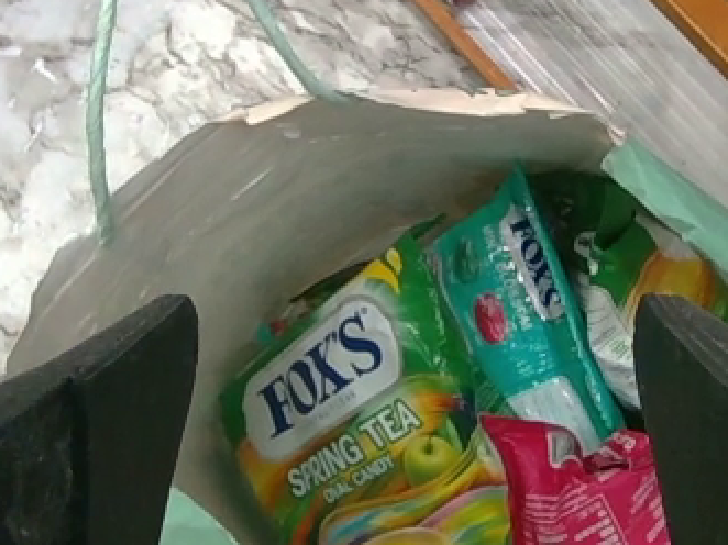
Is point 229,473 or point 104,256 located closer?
point 104,256

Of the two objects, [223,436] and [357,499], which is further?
[223,436]

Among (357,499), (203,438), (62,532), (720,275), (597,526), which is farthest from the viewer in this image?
(203,438)

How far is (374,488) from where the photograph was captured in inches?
12.16

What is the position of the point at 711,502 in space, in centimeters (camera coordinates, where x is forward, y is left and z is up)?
(10.7, -4.4, -2.9)

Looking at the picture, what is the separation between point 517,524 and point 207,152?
13.7 cm

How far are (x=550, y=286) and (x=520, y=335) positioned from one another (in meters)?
0.02

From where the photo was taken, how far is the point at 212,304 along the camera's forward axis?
317 millimetres

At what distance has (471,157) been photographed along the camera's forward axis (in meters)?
0.30

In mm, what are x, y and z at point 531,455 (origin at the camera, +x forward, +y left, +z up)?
(253, -49, -53)

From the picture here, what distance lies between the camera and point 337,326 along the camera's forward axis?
0.994 ft

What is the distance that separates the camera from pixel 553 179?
0.31m

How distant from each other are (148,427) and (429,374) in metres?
0.16

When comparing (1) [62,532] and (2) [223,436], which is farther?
(2) [223,436]

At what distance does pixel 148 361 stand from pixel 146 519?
22mm

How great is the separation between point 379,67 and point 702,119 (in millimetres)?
180

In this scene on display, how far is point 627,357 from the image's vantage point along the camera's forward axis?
10.85 inches

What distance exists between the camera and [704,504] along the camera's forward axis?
0.357 ft

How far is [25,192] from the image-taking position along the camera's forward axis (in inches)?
19.75

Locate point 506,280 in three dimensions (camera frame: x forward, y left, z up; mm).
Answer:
(307, -51, -3)

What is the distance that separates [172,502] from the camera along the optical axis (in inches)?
8.46

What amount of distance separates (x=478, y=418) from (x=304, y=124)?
98 mm

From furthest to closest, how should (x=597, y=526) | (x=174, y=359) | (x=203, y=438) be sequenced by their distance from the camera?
1. (x=203, y=438)
2. (x=597, y=526)
3. (x=174, y=359)
